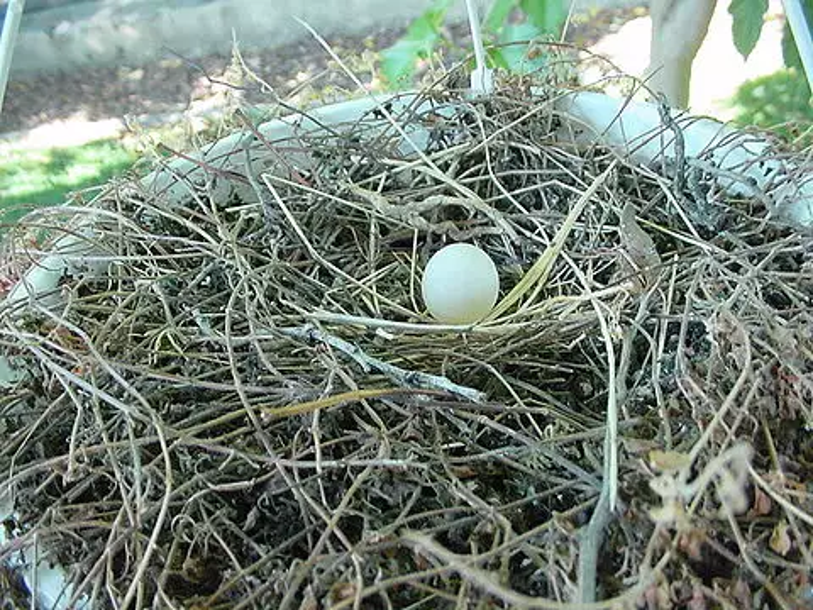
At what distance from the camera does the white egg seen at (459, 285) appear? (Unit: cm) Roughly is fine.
About 46cm
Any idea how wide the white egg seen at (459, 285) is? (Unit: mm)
About 23mm
